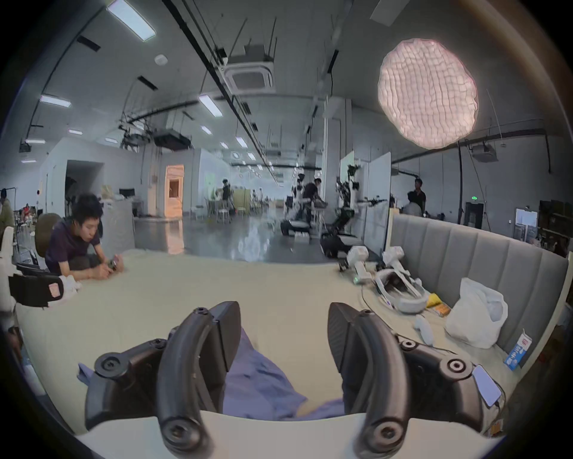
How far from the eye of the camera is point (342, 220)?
2654 mm

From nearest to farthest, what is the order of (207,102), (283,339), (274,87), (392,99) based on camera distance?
(283,339), (392,99), (274,87), (207,102)

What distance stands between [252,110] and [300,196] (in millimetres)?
4942

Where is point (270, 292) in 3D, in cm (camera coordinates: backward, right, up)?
(-68.5, -6.8, -26.6)

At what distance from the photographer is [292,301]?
633mm

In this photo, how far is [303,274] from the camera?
2.939ft

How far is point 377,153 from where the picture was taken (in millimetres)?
5817

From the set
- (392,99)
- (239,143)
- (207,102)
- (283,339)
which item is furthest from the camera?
(239,143)

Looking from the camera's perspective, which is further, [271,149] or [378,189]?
[271,149]

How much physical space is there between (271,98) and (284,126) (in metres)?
1.605

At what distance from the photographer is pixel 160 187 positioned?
19.200 feet

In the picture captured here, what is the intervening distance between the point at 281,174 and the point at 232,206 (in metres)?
2.437

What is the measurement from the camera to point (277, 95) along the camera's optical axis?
4.907 metres

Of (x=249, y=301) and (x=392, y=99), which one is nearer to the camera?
(x=249, y=301)

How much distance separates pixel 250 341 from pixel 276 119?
7835 millimetres

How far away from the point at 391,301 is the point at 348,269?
15.08 inches

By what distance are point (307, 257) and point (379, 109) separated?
6353mm

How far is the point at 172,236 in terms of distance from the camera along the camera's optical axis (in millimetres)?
3344

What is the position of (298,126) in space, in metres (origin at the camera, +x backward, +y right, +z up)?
(-6.530, 0.502, 4.490)

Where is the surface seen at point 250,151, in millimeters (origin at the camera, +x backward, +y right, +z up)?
(-6917, -1608, 3466)

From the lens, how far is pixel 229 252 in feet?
8.733

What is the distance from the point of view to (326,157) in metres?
5.537

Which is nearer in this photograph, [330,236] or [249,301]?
[249,301]
